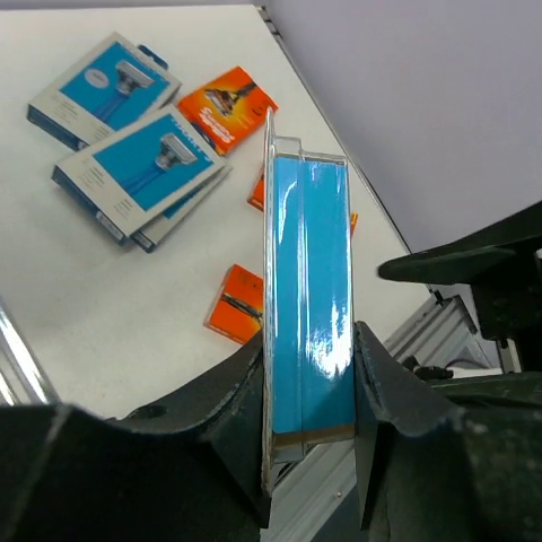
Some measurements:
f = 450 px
(1) Confirm or deny: the blue razor pack located at (308,281) is wider than 4 cm. Yes or no?
Solution: no
(2) Tell me the distance from the viewpoint to the orange box located at (228,107). Report lengths in centimetres. Roughly is fine.
Solution: 72
(3) Please, the length of the blue razor pack located at (308,281)? Report lengths in centimetres. Roughly is fine.
Solution: 8
